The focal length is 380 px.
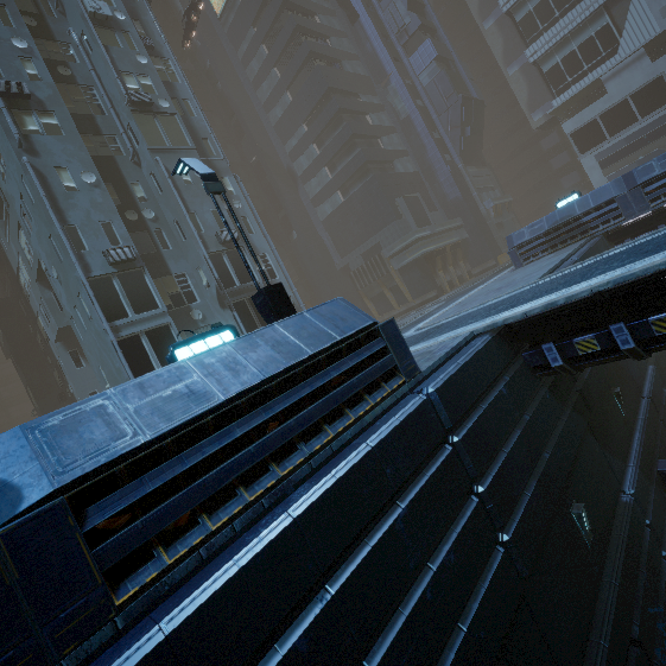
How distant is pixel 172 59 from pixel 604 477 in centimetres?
3308

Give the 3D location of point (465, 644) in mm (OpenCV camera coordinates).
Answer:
(1800, 4213, 5240)

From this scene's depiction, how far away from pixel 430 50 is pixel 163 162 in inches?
1356

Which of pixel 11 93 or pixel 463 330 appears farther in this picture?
pixel 11 93

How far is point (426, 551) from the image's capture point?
5.33 m

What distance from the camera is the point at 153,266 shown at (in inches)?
804

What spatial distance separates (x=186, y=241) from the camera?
21.1 m

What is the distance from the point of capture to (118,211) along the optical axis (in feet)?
66.1

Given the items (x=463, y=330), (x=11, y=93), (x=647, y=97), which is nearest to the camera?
(x=463, y=330)

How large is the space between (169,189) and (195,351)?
1797cm

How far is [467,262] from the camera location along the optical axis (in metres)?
41.9

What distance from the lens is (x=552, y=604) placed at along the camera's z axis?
23.2 feet

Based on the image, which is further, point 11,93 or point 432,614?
point 11,93

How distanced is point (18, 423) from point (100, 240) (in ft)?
160

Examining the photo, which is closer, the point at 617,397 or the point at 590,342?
the point at 590,342

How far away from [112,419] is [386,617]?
13.4 feet

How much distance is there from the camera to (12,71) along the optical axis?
57.7ft

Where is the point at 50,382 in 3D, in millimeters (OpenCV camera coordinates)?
(-21082, 3708, 28369)

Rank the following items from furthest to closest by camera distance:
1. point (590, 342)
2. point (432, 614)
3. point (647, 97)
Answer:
point (647, 97) > point (590, 342) > point (432, 614)

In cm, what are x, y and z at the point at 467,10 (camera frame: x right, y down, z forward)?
(1938, -4671, 5402)

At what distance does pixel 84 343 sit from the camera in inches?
752

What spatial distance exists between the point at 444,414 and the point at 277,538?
11.9 feet

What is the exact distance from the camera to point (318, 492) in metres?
4.61
